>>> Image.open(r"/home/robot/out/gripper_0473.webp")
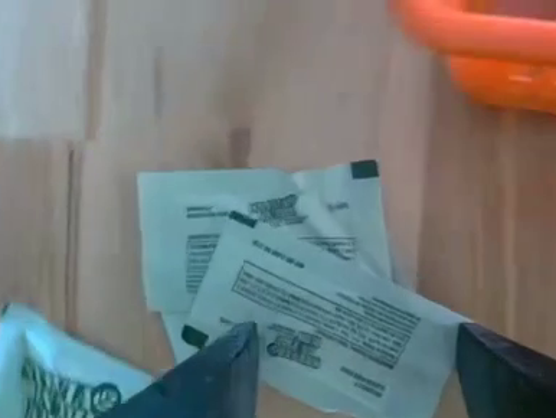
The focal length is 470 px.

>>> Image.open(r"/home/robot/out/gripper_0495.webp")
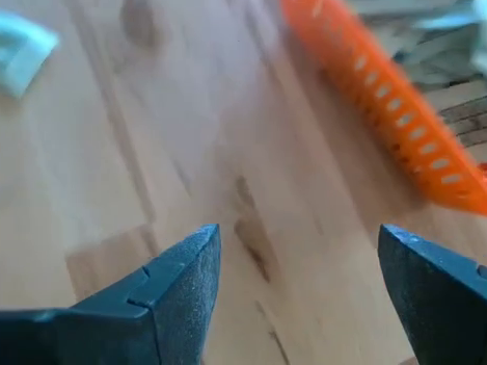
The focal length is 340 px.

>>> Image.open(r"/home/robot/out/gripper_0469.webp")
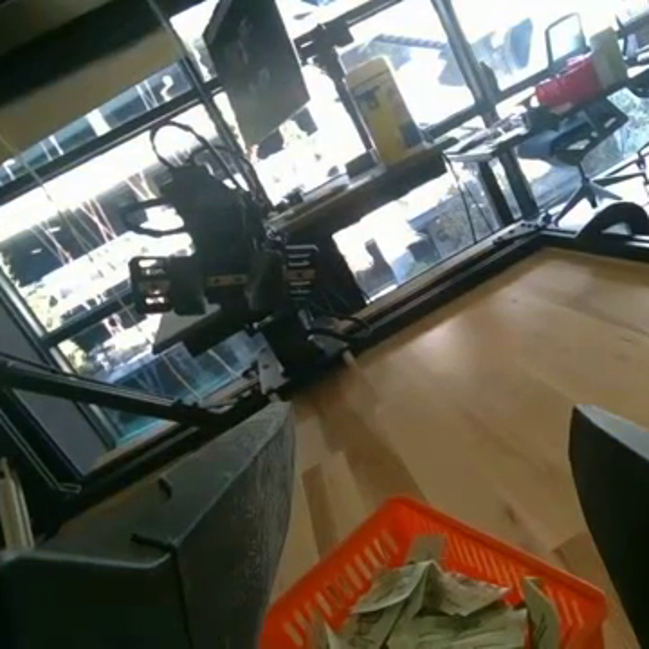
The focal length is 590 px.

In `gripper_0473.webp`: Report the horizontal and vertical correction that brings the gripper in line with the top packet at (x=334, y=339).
Translate 0.7 centimeters to the left and 0.4 centimeters up.

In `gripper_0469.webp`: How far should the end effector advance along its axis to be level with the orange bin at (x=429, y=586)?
About 12.3 centimeters, forward only.

